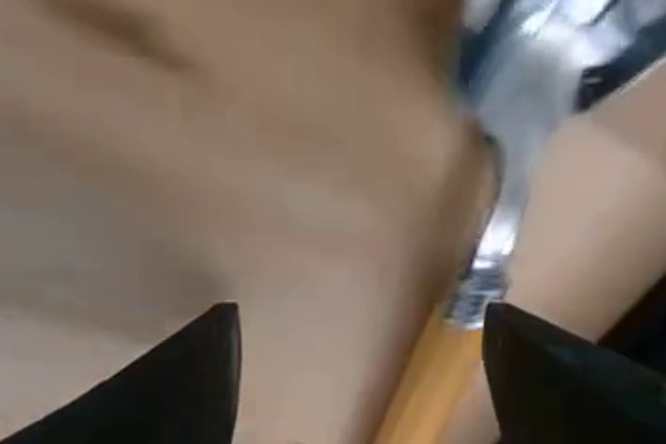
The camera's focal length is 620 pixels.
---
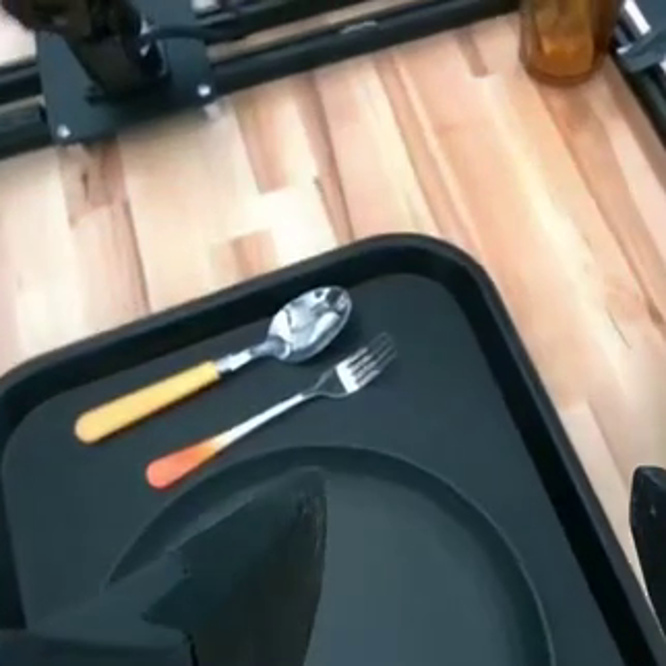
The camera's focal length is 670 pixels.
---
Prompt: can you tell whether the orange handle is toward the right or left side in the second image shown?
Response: Left

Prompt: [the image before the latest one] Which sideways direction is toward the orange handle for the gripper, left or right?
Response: Right

